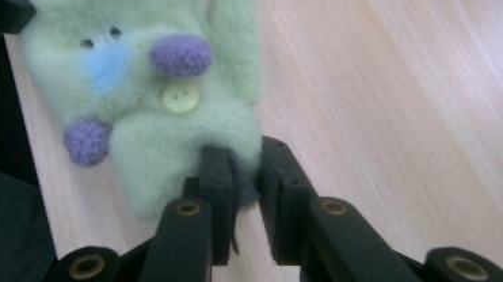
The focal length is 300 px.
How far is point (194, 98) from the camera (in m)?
0.092
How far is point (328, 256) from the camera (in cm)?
5.7
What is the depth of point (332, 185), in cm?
13.6
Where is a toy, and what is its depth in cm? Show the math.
Location: (143, 56)
Opposite edges: (46, 98), (256, 98)
Apparent size = 256 - 46 = 210 px
Physical size ≈ 7.1 cm
Depth = focal length · physical size / apparent size = 300 · 7.1 / 210 = 10.1 cm
